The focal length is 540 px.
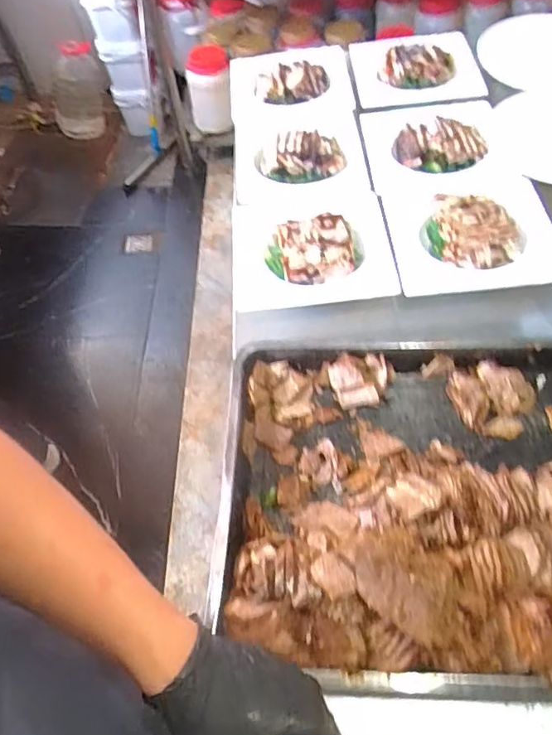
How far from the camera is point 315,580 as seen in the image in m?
0.52

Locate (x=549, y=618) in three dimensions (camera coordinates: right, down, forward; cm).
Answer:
(25.1, 23.1, 49.5)

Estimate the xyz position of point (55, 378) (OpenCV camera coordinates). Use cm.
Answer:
(-73.1, 3.6, 178.7)

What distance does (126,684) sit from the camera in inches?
15.67

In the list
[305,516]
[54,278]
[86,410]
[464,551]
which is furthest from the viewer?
[54,278]

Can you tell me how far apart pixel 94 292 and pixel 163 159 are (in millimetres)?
997

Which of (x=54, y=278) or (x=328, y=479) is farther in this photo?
(x=54, y=278)

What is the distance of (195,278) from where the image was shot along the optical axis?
2.11m

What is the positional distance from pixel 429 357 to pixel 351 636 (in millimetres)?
363

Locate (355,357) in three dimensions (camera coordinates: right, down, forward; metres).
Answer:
(0.105, -0.013, 0.705)

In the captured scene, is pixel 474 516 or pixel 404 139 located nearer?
pixel 474 516

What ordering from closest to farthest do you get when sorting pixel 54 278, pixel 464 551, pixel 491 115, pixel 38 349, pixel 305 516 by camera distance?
pixel 464 551 < pixel 305 516 < pixel 491 115 < pixel 38 349 < pixel 54 278

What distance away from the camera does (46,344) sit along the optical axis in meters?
1.91

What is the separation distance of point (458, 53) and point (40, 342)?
5.099 ft

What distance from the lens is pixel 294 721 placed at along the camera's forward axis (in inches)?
13.24

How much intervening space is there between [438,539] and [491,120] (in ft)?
2.68

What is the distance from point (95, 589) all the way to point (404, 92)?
1.14 m

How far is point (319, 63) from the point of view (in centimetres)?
126.1

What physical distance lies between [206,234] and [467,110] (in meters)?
1.41

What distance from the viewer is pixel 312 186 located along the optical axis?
95.3cm

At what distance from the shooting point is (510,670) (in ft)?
1.61

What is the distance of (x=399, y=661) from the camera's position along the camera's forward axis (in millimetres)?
495

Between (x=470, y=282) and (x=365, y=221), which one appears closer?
(x=470, y=282)
